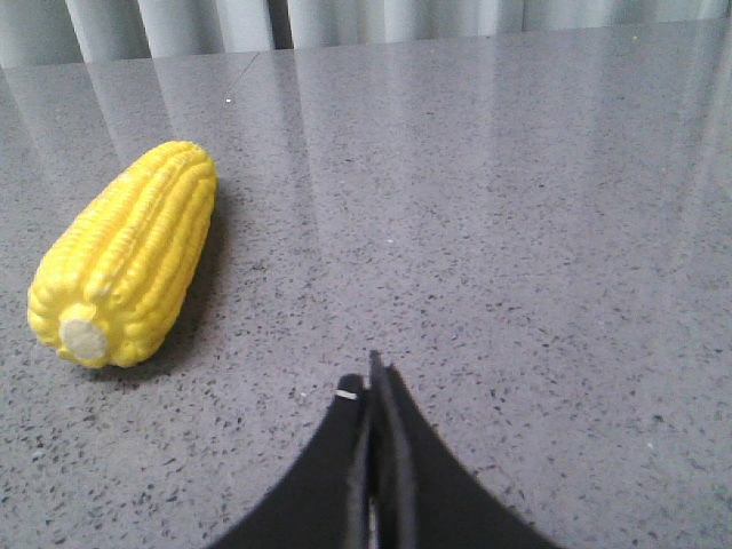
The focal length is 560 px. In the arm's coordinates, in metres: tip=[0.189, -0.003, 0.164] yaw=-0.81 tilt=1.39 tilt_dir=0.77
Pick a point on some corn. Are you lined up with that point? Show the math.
Corn: at (129, 255)
Spot straight below the gripper: below the picture
Gap right in the picture ~ -0.087 m
Gap up in the picture ~ 0.093 m
Picture right, in the arm's axes = (cos(yaw), sin(yaw)) = (cos(-0.81), sin(-0.81)) = (0.689, -0.724)
Picture up, in the arm's axes = (-sin(yaw), cos(yaw)) = (0.724, 0.689)
Move = gap right * picture right + gap up * picture up = -0.087 * (0.689, -0.724) + 0.093 * (0.724, 0.689) = (0.007, 0.127) m
New position = tip + move = (0.189, -0.003) + (0.007, 0.127) = (0.196, 0.124) m
Distance to move = sqrt(0.007**2 + 0.127**2) = 0.127 m
Lined up (within 0.02 m)? 0.127 >= 0.02, so no
